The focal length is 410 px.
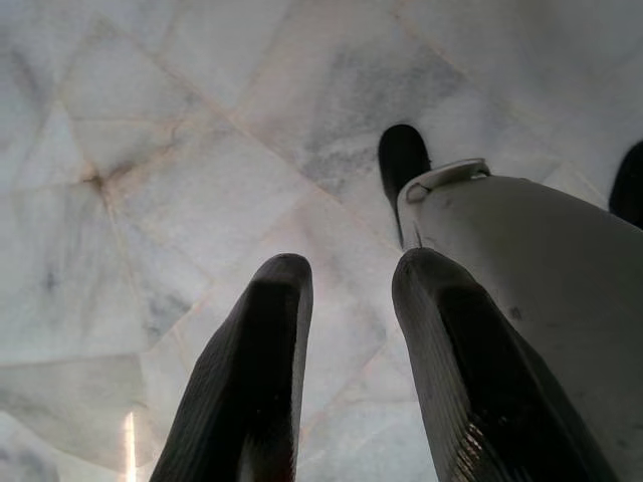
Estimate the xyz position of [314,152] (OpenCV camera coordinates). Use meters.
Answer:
(-0.016, -0.136, 0.639)

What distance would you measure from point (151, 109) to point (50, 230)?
0.967 ft

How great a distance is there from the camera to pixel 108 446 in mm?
831

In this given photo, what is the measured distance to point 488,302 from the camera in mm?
73

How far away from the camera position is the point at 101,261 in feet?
2.39

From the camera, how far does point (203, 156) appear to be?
66.1 cm

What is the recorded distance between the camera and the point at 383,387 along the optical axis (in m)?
0.71

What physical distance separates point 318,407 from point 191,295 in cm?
30.2

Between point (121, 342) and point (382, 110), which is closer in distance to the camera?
point (382, 110)

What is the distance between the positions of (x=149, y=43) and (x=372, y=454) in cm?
79.3

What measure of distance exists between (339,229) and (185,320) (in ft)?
1.06

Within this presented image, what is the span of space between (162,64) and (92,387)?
61.8 cm

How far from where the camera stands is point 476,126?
612mm

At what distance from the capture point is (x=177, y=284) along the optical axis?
2.348 feet

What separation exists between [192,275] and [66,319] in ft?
0.92

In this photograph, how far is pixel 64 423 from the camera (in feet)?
2.73

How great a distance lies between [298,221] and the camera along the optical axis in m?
0.67

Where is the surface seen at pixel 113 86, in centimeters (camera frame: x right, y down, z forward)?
(-34.0, -24.5, 65.4)

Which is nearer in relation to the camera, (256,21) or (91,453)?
(256,21)

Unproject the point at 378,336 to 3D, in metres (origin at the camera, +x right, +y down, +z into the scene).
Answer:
(0.090, 0.165, 0.695)

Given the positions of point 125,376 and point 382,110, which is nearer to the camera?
point 382,110
